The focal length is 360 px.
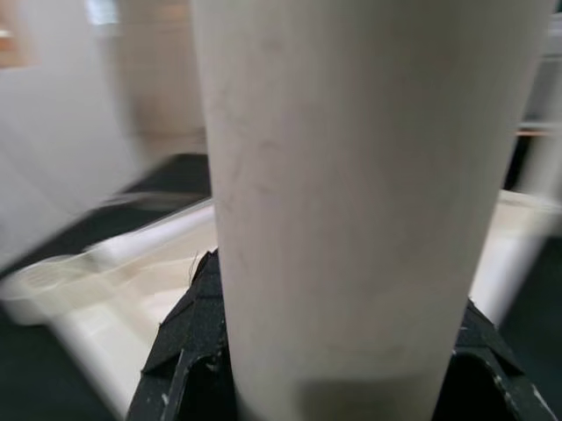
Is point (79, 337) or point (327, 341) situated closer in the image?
point (327, 341)

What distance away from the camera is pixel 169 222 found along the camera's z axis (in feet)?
1.114

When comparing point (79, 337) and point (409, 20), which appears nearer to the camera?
point (409, 20)

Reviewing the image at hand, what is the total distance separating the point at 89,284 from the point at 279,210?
303mm

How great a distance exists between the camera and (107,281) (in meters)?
0.294

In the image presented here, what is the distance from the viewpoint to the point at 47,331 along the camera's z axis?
0.272 metres

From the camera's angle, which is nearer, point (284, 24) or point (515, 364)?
point (284, 24)

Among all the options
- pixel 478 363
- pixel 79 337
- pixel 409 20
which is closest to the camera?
pixel 409 20

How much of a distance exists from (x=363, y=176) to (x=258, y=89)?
1.7cm

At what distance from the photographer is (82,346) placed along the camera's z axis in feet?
0.835

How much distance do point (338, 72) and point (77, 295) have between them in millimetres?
319

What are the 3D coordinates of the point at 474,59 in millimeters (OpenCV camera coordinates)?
(21, -16, 39)

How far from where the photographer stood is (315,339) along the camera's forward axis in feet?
0.170

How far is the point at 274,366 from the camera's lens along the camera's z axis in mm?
54

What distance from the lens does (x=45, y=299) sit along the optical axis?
0.293 meters

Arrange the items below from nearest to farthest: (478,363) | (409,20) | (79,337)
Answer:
1. (409,20)
2. (478,363)
3. (79,337)

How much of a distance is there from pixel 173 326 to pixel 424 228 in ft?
0.156

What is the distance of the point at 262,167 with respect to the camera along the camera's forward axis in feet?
0.157

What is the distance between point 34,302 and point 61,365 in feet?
0.249

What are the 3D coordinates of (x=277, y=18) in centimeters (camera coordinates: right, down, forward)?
(-0.1, -2.1, 4.0)

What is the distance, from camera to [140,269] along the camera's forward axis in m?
0.302

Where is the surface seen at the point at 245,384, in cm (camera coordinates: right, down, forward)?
(-0.6, 3.0, 5.8)

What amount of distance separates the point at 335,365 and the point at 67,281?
317 mm
